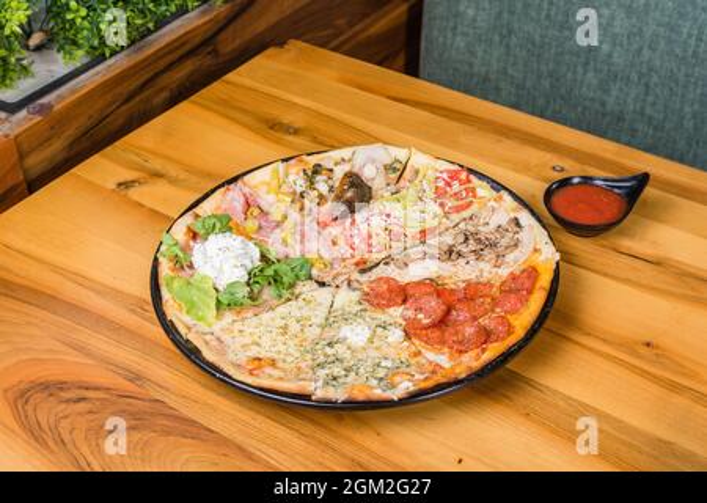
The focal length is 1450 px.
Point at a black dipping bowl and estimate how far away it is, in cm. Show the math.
Pixel: (605, 183)
Edge pixels: (550, 212), (646, 184)
Apparent size = sqrt((646 - 550)**2 + (212 - 184)**2) = 100 px
True size ~ 9.6 cm
Depth = focal length * true size / apparent size = 1450 * 9.6 / 100 = 139.2 cm
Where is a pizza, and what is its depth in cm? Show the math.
Pixel: (355, 274)
Edge pixels: (157, 280), (553, 268)
Apparent size = sqrt((553 - 157)**2 + (280 - 268)**2) = 396 px
True size ~ 35.4 cm
Depth = focal length * true size / apparent size = 1450 * 35.4 / 396 = 129.6 cm
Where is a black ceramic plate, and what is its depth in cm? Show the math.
Pixel: (373, 404)
Edge pixels: (168, 332), (542, 323)
Apparent size = sqrt((542 - 168)**2 + (332 - 323)**2) = 374 px
True size ~ 31.4 cm
Depth = focal length * true size / apparent size = 1450 * 31.4 / 374 = 121.7 cm
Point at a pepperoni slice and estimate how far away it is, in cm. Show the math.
Pixel: (423, 312)
Edge pixels: (402, 318), (445, 305)
Apparent size = sqrt((445 - 402)**2 + (318 - 305)**2) = 45 px
True size ~ 3.8 cm
Depth = focal length * true size / apparent size = 1450 * 3.8 / 45 = 122.4 cm
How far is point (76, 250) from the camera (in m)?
1.373
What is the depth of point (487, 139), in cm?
152.2
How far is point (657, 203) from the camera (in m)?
1.422
